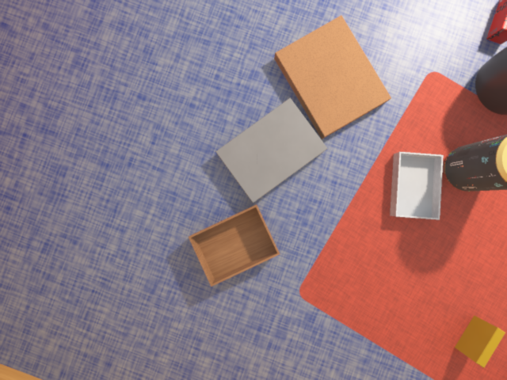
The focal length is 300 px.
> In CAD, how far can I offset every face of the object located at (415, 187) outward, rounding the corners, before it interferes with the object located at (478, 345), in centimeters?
16.6 cm
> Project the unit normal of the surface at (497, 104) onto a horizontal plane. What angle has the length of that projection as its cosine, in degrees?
6 deg
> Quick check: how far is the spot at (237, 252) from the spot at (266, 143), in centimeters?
17.9 cm
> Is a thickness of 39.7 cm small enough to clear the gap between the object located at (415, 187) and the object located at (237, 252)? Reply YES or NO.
NO
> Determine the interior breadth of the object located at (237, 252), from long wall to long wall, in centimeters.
7.7 cm
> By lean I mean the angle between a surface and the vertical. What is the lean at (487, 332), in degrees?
0 deg
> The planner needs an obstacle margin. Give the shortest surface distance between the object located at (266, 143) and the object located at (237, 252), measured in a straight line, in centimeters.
0.4 cm
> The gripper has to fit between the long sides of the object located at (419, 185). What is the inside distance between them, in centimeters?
6.4 cm
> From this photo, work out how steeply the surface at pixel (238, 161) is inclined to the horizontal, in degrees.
0 deg
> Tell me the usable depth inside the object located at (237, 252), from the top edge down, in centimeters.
2.9 cm
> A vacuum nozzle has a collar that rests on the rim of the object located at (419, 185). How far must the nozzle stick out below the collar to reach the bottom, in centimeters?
1.8 cm
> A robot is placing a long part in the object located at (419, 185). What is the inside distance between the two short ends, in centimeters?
9.7 cm
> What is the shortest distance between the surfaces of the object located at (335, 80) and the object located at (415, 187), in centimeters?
7.9 cm
